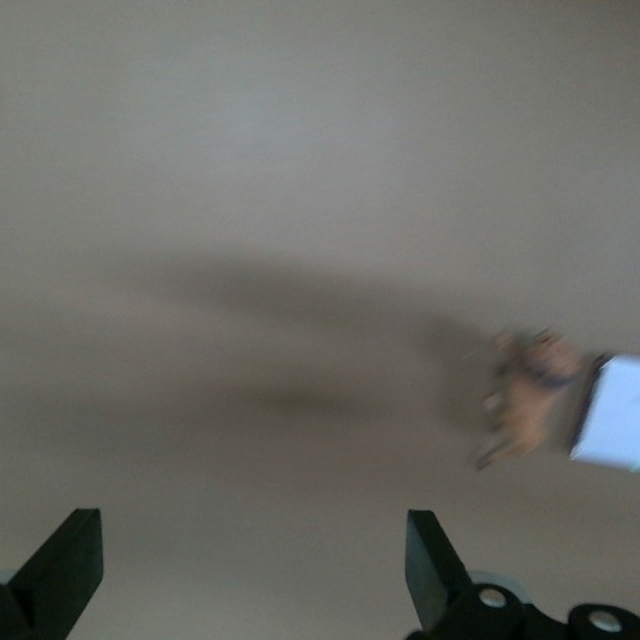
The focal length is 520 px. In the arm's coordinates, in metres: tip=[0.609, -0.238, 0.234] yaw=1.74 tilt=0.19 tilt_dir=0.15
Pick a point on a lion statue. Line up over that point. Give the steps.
Lion statue: pixel (530, 395)
Spot straight below the gripper: (275, 321)
Offset right in the image ≈ 0.189 m
Offset up in the image ≈ -0.056 m
Image right, in the arm's axes = (cos(yaw), sin(yaw)) = (cos(1.74), sin(1.74)) = (-0.168, 0.986)
Image up, in the arm's axes = (-sin(yaw), cos(yaw)) = (-0.986, -0.168)
Move = offset right × image right + offset up × image up = 0.189 × (-0.168, 0.986) + (-0.056) × (-0.986, -0.168) = (0.023, 0.196) m
Goal = tip + move = (0.609, -0.238) + (0.023, 0.196) = (0.632, -0.042) m
Length of the move = √(0.023² + 0.196²) = 0.197 m
Lined up before the move (within 0.02 m)? 0.197 ≥ 0.02, so no
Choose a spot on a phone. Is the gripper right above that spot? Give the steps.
Phone: pixel (636, 414)
Spot straight below the gripper: (275, 321)
Offset right in the image ≈ 0.285 m
Offset up in the image ≈ -0.081 m
Image right, in the arm's axes = (cos(yaw), sin(yaw)) = (cos(1.74), sin(1.74)) = (-0.168, 0.986)
Image up, in the arm's axes = (-sin(yaw), cos(yaw)) = (-0.986, -0.168)
Move = offset right × image right + offset up × image up = 0.285 × (-0.168, 0.986) + (-0.081) × (-0.986, -0.168) = (0.032, 0.295) m
Goal = tip + move = (0.609, -0.238) + (0.032, 0.295) = (0.641, 0.057) m
Length of the move = √(0.032² + 0.295²) = 0.297 m
Lined up (within 0.02 m)? 0.297 ≥ 0.02, so no
